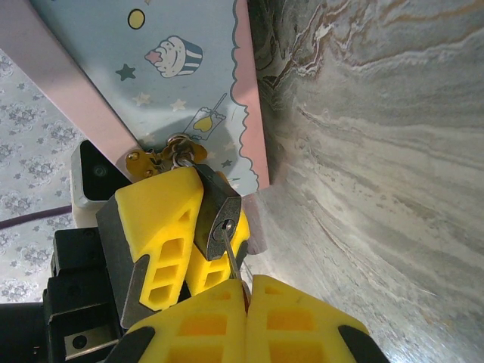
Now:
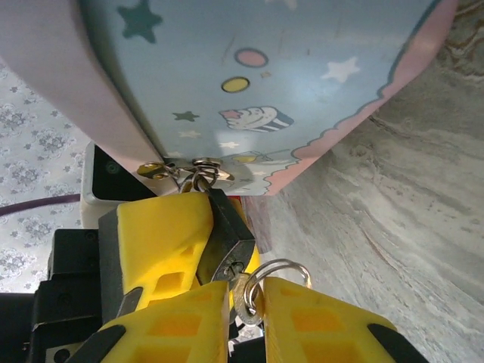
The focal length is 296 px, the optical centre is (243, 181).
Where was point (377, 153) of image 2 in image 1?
[312, 144]
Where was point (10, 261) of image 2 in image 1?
[13, 291]
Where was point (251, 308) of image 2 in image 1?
moved
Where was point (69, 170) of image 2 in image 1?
[61, 194]
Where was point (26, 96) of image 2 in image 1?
[11, 127]
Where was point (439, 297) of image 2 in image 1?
[375, 272]
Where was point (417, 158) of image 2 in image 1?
[338, 145]
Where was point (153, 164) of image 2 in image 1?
moved
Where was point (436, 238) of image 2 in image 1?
[363, 217]
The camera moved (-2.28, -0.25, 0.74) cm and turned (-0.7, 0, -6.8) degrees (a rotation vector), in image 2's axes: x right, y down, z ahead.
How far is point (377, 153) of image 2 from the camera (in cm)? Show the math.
Same point in image 1: (312, 144)
Lens distortion: small
Corrected for the turn = (312, 144) rotated by (0.7, 0, 6.8) degrees = (316, 149)
Disparity in x = 316 - 377 = -61 px
Pixels from centre = 316 - 243 = 73 px
Depth = (focal length * move right - pixels from centre * move ahead) / disparity = (296 * (-2.28) - 73 * 0.74) / (-61) = (-674.88 - 54.02) / (-61) = -728.9 / (-61) = 11.9 cm
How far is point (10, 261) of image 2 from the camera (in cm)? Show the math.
Same point in image 1: (13, 291)
Lens distortion: small
Corrected for the turn = (13, 291) rotated by (0.7, 0, 6.8) degrees = (3, 259)
Disparity in x = 3 - 10 = -7 px, too small to triangulate
Estimated depth: about 61.2 cm
